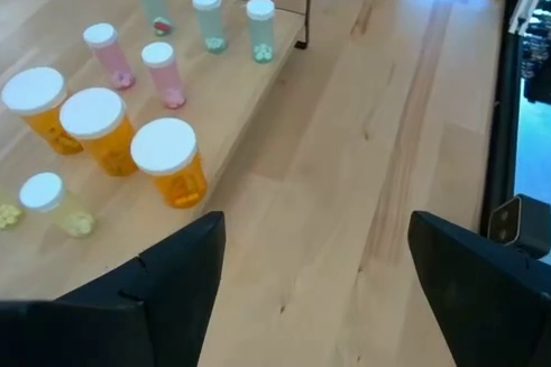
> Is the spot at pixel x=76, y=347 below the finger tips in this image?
Yes
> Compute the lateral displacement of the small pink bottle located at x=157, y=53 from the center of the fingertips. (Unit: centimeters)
Left 11.7 centimeters
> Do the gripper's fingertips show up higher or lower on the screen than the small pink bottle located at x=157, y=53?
Lower
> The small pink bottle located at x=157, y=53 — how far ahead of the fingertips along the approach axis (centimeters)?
Approx. 22.9 centimeters
